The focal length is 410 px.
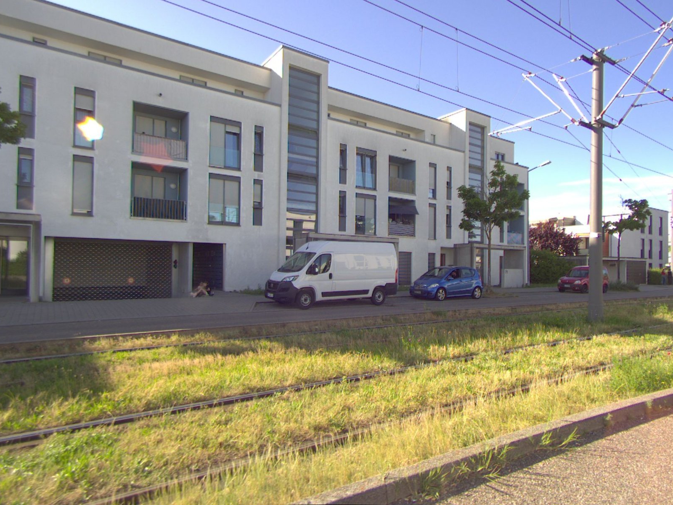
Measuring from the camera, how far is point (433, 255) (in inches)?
1185

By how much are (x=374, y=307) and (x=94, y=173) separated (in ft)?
44.8

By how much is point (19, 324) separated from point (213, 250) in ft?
43.9

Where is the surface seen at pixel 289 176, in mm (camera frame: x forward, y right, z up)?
(23742, -2690, 4148)

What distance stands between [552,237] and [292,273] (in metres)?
40.9

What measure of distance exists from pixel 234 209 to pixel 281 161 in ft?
12.4

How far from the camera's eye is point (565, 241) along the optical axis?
153 feet

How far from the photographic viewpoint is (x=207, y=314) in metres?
11.3

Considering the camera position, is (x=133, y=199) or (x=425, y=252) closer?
(x=133, y=199)

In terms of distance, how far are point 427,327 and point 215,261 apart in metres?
15.1

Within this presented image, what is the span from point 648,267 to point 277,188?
4092 centimetres

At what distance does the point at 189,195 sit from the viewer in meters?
20.3

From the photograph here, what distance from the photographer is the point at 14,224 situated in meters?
17.6

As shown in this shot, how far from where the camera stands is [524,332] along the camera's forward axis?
28.1ft

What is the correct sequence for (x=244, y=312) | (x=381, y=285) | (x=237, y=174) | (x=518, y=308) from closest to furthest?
(x=244, y=312)
(x=518, y=308)
(x=381, y=285)
(x=237, y=174)

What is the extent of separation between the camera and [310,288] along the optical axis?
50.8ft

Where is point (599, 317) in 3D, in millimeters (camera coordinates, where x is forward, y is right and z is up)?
(10946, 6943, -1646)

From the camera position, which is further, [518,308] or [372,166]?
[372,166]

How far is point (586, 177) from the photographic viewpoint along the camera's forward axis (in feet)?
37.5

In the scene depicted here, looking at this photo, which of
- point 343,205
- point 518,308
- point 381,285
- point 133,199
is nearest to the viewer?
point 518,308

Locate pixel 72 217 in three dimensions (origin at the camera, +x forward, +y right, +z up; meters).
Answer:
(17.59, -11.22, 1.42)

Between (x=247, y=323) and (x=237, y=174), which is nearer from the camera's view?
(x=247, y=323)

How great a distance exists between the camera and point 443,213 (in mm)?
30702
